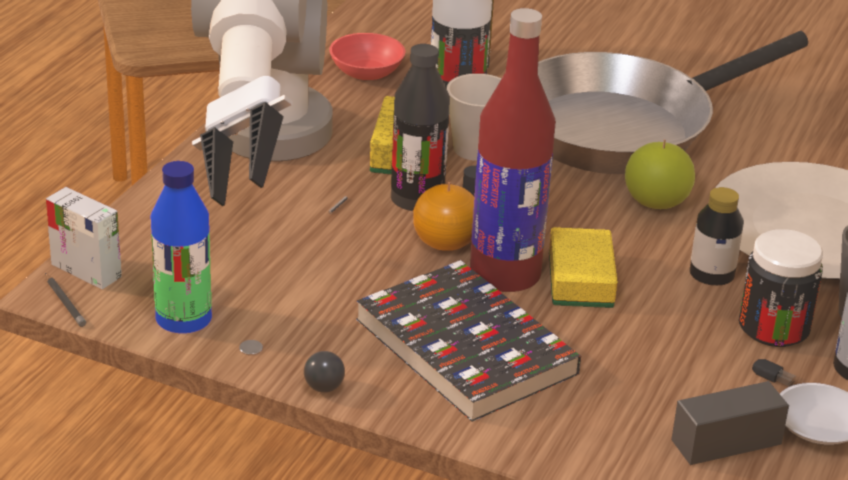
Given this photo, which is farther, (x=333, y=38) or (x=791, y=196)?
(x=333, y=38)

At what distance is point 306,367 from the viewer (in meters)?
1.700

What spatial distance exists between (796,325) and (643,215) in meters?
0.272

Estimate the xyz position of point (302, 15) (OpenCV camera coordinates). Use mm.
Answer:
(-131, -243, 1939)

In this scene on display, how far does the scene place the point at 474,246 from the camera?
6.116 ft

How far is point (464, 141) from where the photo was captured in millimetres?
2070

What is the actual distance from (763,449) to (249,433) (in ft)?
4.306

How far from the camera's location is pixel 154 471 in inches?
108.45

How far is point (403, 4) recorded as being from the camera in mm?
2412

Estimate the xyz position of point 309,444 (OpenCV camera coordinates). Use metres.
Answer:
(-0.180, 0.322, 2.823)

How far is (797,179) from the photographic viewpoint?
6.756ft

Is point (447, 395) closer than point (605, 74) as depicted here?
Yes

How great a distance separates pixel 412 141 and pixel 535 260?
197 mm

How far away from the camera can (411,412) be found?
169.6 cm

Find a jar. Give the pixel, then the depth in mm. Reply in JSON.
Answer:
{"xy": [781, 288], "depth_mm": 1761}

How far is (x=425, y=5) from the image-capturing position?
2413 millimetres

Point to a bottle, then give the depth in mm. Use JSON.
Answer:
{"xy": [181, 253], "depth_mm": 1730}

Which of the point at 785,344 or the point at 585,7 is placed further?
the point at 585,7

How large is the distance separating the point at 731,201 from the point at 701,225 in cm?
4.1
